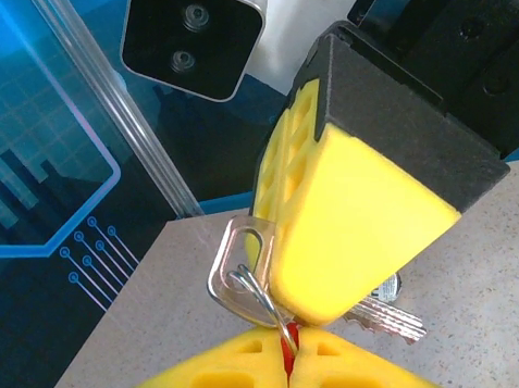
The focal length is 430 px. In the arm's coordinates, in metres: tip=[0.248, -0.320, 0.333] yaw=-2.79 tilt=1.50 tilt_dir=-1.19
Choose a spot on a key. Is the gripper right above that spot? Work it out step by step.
Key: at (390, 316)
Where the gripper would land: (288, 353)
Gap right in the picture ≈ 0.022 m
Gap up in the picture ≈ 0.011 m
Picture right, in the arm's axes = (cos(yaw), sin(yaw)) = (cos(-2.79), sin(-2.79)) = (-0.939, -0.344)
Picture up, in the arm's axes = (-sin(yaw), cos(yaw)) = (0.344, -0.939)
Move = gap right * picture right + gap up * picture up = 0.022 * (-0.939, -0.344) + 0.011 * (0.344, -0.939) = (-0.017, -0.018) m
Target = tip + move = (0.248, -0.320) + (-0.017, -0.018) = (0.231, -0.338) m
Length of the move = sqrt((-0.017)^2 + (-0.018)^2) = 0.025 m
Lined up (within 0.02 m)? 0.025 >= 0.02, so no
